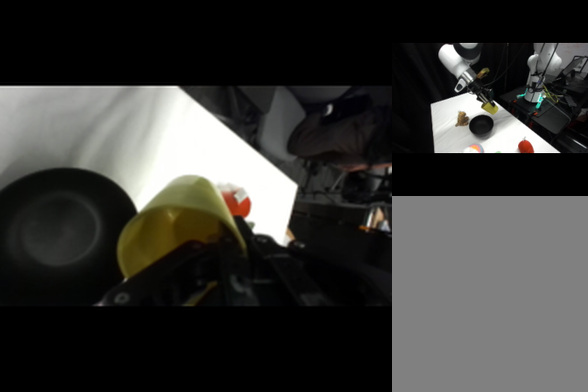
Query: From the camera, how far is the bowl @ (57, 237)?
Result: The depth of the bowl @ (57, 237) is 11.0 inches.
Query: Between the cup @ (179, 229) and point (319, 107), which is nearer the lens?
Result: Looking at point (319, 107) and the cup @ (179, 229), the camera sits closer to the cup @ (179, 229).
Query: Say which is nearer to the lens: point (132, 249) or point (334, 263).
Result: When point (132, 249) and point (334, 263) are compared by distance to the camera, the closer is point (334, 263).
